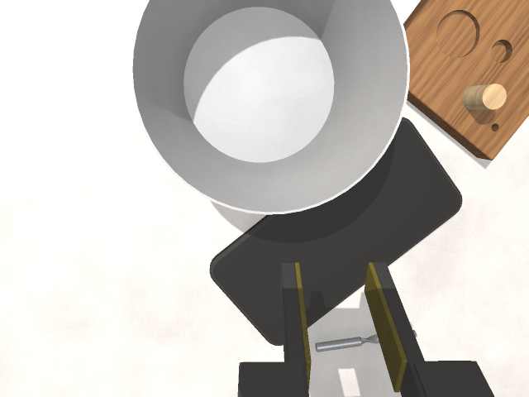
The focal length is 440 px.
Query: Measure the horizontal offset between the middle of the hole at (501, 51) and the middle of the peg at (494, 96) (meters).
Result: 0.028 m.
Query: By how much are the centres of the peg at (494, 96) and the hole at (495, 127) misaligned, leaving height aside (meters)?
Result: 0.021 m.
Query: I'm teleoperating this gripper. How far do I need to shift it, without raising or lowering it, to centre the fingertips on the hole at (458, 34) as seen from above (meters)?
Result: 0.126 m.
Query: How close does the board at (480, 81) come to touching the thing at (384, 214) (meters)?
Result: 0.009 m.
